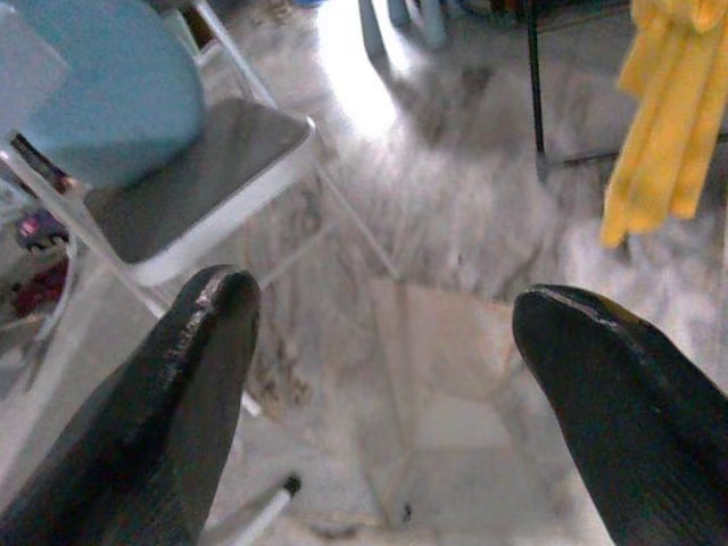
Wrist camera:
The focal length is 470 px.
How far away from the viewer does pixel (705, 141) sit, in meters? Roughly is fine.
0.58 meters
For this image, determine the depth of pixel (255, 478). I need it in meters. Roughly is fine.
0.82 meters
Could you estimate how far pixel (265, 471) is from the camera, in meters? Roughly is fine.
0.82 meters
I'm trying to tell which is farther from the camera, pixel (44, 387) or pixel (564, 499).
pixel (44, 387)
Estimate how far from the lens pixel (481, 460) is. I need it in meters. Roughly is fine.
0.74 meters
